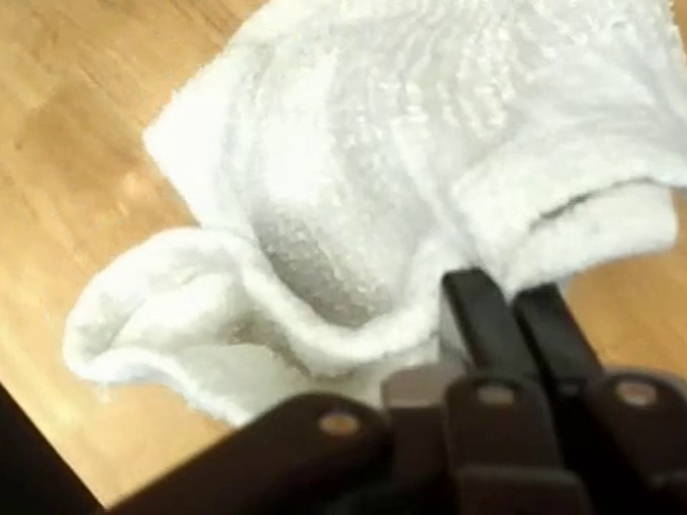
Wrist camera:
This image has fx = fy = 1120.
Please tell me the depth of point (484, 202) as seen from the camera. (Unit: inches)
6.5 inches.
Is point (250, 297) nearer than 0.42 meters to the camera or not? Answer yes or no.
Yes.
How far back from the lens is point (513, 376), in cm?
13.5 centimeters.
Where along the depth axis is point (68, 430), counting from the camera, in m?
0.582 meters.
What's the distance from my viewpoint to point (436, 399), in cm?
14.2 centimeters.
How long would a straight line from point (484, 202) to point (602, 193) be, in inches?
0.7 inches.
